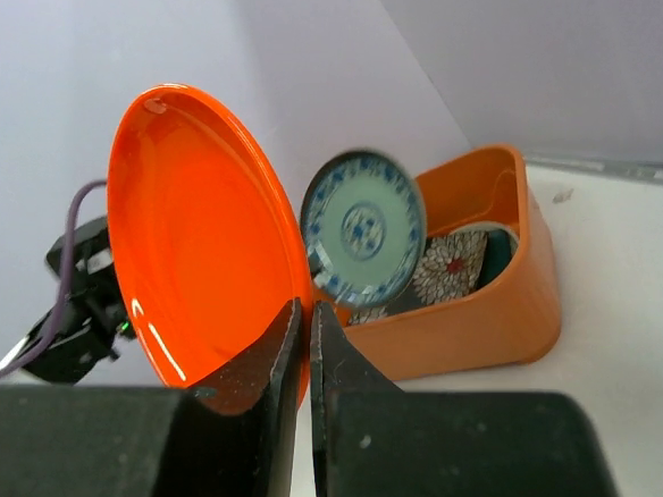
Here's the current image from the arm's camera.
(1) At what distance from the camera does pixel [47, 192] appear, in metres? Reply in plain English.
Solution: The estimated depth of pixel [47, 192] from the camera is 0.625 metres.
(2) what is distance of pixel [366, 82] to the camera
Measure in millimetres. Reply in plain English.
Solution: Measured from the camera, pixel [366, 82] is 851 millimetres away.
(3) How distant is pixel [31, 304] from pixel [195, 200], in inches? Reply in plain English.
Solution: The distance separating pixel [195, 200] and pixel [31, 304] is roughly 24.2 inches.
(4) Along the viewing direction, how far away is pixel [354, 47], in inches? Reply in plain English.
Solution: Relative to the camera, pixel [354, 47] sits at a depth of 32.4 inches.
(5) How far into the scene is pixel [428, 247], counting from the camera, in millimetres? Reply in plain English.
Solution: The z-distance from the camera to pixel [428, 247] is 708 millimetres.
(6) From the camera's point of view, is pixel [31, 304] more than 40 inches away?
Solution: No.
